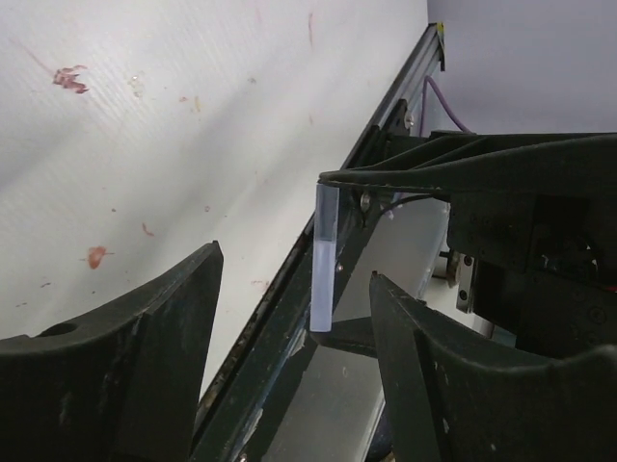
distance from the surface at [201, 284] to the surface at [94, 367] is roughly 5.7 cm
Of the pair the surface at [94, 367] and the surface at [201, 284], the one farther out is the surface at [201, 284].
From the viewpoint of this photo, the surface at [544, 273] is 15.9 cm away.
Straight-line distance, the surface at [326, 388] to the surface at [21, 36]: 49.6 cm.
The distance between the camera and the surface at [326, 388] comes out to 52.8 cm.
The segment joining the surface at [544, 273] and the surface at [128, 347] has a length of 15.9 cm.
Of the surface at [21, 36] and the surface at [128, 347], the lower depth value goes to the surface at [128, 347].
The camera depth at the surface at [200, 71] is 24.8 cm.
